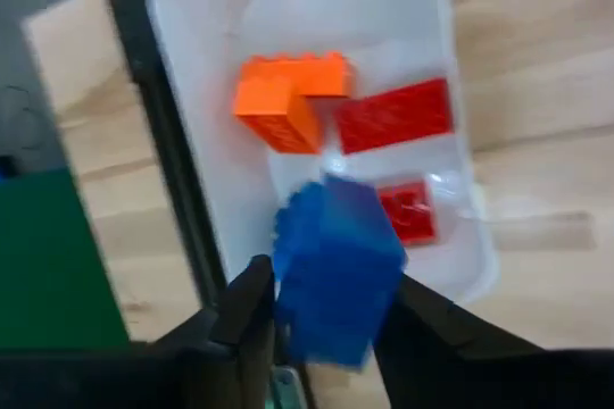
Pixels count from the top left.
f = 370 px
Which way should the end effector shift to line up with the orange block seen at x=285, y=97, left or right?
That's left.
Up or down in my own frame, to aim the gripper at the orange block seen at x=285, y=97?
Move the gripper up.
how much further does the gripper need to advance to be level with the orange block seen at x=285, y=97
11.3 cm more.
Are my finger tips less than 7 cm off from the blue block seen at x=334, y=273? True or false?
True
